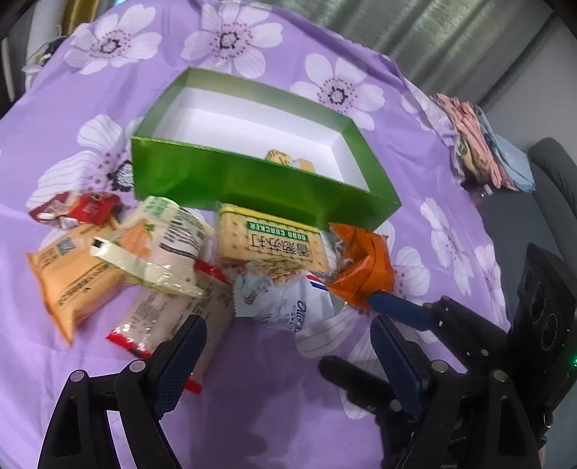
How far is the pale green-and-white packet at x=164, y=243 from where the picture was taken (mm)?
142

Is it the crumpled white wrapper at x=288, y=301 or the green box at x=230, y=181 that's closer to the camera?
crumpled white wrapper

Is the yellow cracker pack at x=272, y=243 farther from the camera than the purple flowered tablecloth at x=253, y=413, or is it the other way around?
yellow cracker pack

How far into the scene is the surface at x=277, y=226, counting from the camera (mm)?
215

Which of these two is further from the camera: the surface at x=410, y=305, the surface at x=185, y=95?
surface at x=185, y=95

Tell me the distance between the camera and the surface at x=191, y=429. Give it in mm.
104

